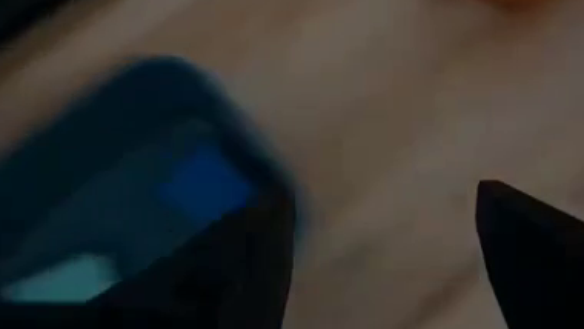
After a vertical flip of this frame, where would the teal bin at (83, 208) appear: left or right?
Options: right | left
left
Which direction in the camera image, left or right, would you advise sending the gripper so it ends up farther from the light blue block at (53, 282)?
Options: left | right
right
To lose sight of the light blue block at (53, 282) as quickly as possible by panning, which way should the camera go, left or right?
Options: left | right
right
